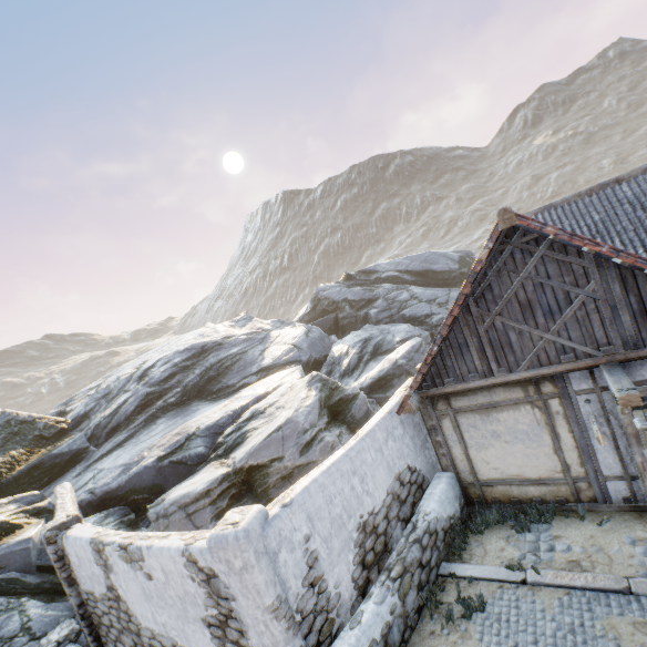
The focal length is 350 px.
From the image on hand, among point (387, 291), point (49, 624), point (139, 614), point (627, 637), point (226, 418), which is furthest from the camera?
point (387, 291)

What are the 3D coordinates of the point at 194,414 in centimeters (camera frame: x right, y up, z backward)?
(-564, -402, -1554)

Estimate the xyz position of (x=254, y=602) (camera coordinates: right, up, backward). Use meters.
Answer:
(-0.93, -3.77, -4.77)

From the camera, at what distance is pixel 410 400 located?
23.9ft

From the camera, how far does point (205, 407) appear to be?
1657 cm

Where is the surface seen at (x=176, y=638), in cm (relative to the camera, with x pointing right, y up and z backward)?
(-255, -548, -615)

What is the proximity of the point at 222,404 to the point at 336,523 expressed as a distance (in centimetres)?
1078

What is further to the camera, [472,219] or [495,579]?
[472,219]

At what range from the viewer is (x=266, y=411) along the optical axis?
12089 mm

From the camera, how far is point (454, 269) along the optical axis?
2600 cm

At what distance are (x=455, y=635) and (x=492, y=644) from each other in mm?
561

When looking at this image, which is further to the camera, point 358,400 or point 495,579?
point 358,400

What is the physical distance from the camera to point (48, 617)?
27.5 ft

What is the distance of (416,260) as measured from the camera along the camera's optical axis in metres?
28.3

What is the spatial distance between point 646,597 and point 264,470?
7.86 m

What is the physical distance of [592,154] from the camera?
6610 centimetres

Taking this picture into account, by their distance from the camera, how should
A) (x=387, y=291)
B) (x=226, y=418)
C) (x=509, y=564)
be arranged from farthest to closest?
(x=387, y=291)
(x=226, y=418)
(x=509, y=564)

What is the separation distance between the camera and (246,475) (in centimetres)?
977

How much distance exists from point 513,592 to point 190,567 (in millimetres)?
5308

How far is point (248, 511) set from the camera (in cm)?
515

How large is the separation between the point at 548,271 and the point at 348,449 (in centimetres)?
478

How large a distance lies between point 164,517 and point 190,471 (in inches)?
100
